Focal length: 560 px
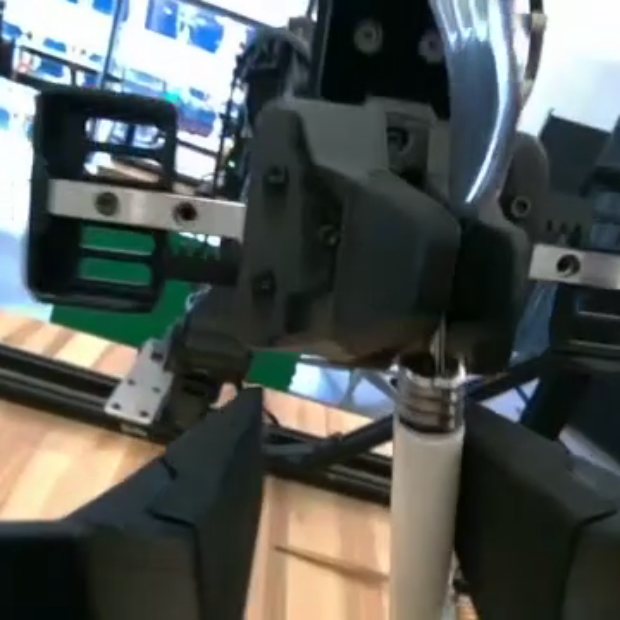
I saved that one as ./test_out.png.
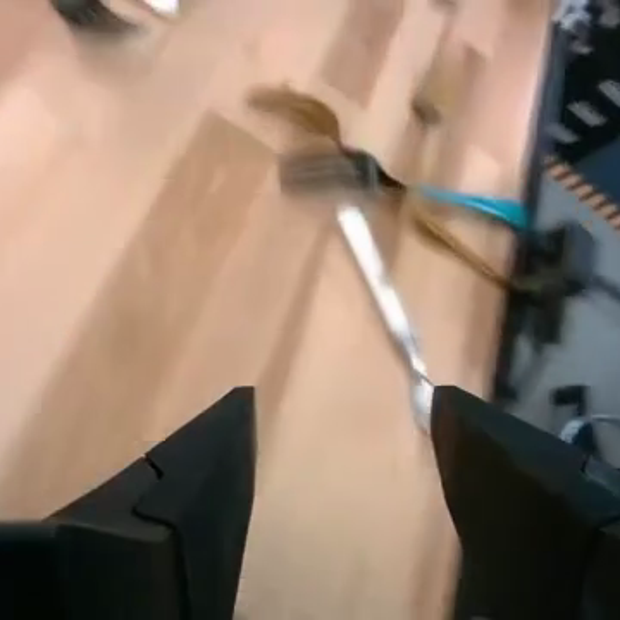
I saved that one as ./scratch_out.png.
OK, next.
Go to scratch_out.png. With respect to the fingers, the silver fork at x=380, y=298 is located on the right.
